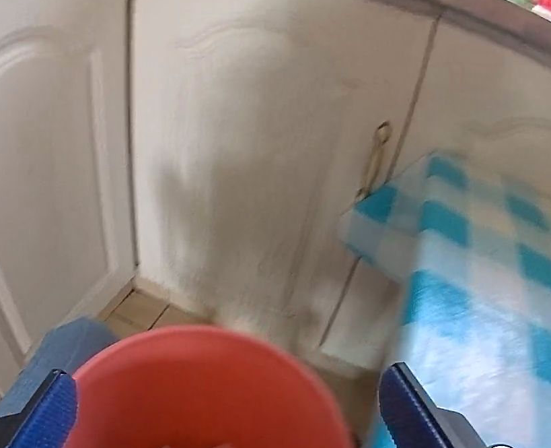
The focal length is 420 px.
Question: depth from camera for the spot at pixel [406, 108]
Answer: roughly 19.5 inches

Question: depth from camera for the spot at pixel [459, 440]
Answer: roughly 2.8 inches

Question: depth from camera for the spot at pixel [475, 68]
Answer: roughly 17.1 inches

